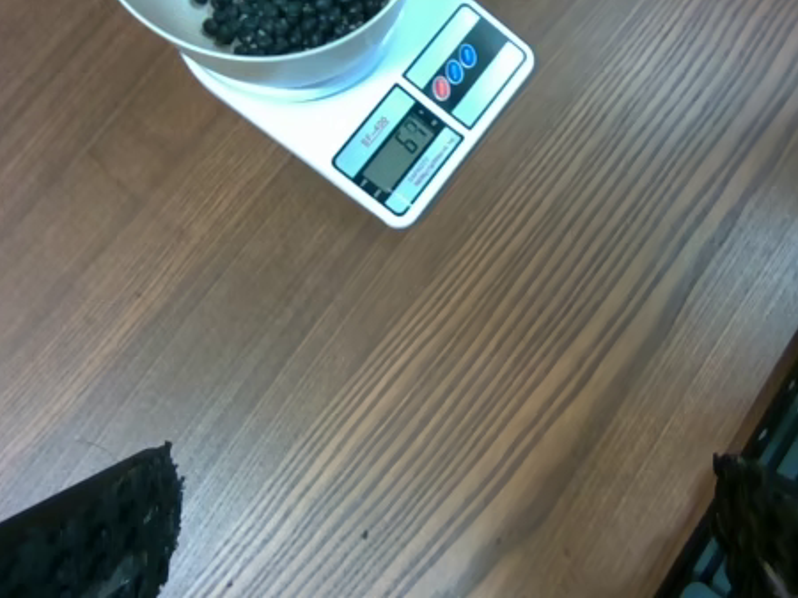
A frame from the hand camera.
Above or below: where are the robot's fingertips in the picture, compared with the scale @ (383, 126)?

below

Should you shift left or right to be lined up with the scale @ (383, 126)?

left

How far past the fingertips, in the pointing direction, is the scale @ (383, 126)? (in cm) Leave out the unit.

29.2

